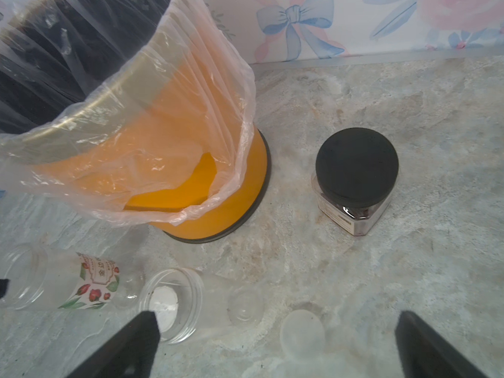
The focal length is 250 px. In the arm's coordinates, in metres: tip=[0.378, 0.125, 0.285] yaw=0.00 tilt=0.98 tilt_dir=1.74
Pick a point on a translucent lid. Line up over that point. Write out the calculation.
Translucent lid: at (302, 332)
Spot straight below the gripper: (331, 327)
Offset right in the picture ≈ -0.037 m
Offset up in the picture ≈ -0.007 m
Picture right, in the arm's axes = (cos(yaw), sin(yaw)) = (cos(0.00), sin(0.00)) = (1.000, 0.000)
Picture up, in the arm's axes = (-sin(yaw), cos(yaw)) = (0.000, 1.000)
Move = offset right · picture right + offset up · picture up = -0.037 · (1.000, 0.000) + (-0.007) · (0.000, 1.000) = (-0.037, -0.007) m
New position = tip + move = (0.378, 0.125) + (-0.037, -0.007) = (0.341, 0.118) m
Length of the move = √((-0.037)² + (-0.007)²) = 0.038 m
Lined up to begin with (within 0.02 m)? 0.038 ≥ 0.02, so no
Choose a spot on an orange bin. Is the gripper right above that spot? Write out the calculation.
Orange bin: at (189, 141)
Spot straight below the gripper: (331, 327)
Offset right in the picture ≈ -0.106 m
Offset up in the picture ≈ 0.144 m
Picture right, in the arm's axes = (cos(yaw), sin(yaw)) = (cos(0.00), sin(0.00)) = (1.000, 0.000)
Picture up, in the arm's axes = (-sin(yaw), cos(yaw)) = (0.000, 1.000)
Move = offset right · picture right + offset up · picture up = -0.106 · (1.000, 0.000) + 0.144 · (0.000, 1.000) = (-0.106, 0.144) m
New position = tip + move = (0.378, 0.125) + (-0.106, 0.144) = (0.272, 0.269) m
Length of the move = √((-0.106)² + 0.144²) = 0.179 m
Lined up (within 0.02 m)? 0.179 ≥ 0.02, so no
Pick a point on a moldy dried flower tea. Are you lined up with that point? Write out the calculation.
Moldy dried flower tea: at (360, 211)
Spot straight below the gripper: (331, 327)
Offset right in the picture ≈ 0.048 m
Offset up in the picture ≈ 0.102 m
Picture right, in the arm's axes = (cos(yaw), sin(yaw)) = (cos(0.00), sin(0.00)) = (1.000, 0.000)
Picture up, in the arm's axes = (-sin(yaw), cos(yaw)) = (0.000, 1.000)
Move = offset right · picture right + offset up · picture up = 0.048 · (1.000, 0.000) + 0.102 · (0.000, 1.000) = (0.048, 0.102) m
New position = tip + move = (0.378, 0.125) + (0.048, 0.102) = (0.426, 0.227) m
Length of the move = √(0.048² + 0.102²) = 0.113 m
Lined up (within 0.02 m)? 0.113 ≥ 0.02, so no
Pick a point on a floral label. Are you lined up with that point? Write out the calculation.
Floral label: at (94, 287)
Spot straight below the gripper: (331, 327)
Offset right in the picture ≈ -0.298 m
Offset up in the picture ≈ 0.041 m
Picture right, in the arm's axes = (cos(yaw), sin(yaw)) = (cos(0.00), sin(0.00)) = (1.000, 0.000)
Picture up, in the arm's axes = (-sin(yaw), cos(yaw)) = (0.000, 1.000)
Move = offset right · picture right + offset up · picture up = -0.298 · (1.000, 0.000) + 0.041 · (0.000, 1.000) = (-0.298, 0.041) m
New position = tip + move = (0.378, 0.125) + (-0.298, 0.041) = (0.080, 0.166) m
Length of the move = √((-0.298)² + 0.041²) = 0.301 m
Lined up (within 0.02 m)? 0.301 ≥ 0.02, so no
